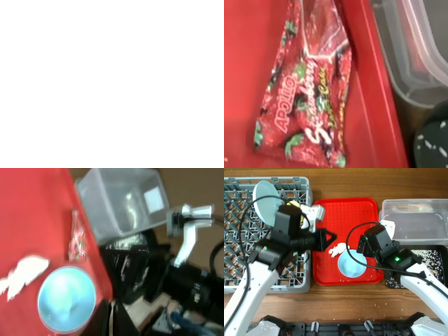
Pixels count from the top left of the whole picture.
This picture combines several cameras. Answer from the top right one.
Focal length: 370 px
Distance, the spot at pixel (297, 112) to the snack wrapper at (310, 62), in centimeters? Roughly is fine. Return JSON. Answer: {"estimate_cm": 3}
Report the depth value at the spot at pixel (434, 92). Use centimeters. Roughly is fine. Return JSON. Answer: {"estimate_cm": 23}
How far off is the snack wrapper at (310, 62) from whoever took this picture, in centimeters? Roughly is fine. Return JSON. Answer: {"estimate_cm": 23}
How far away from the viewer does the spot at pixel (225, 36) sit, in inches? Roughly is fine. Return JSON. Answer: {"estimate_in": 9}
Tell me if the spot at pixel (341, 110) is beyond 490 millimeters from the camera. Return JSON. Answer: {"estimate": false}
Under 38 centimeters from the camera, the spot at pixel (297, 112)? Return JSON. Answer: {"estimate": true}
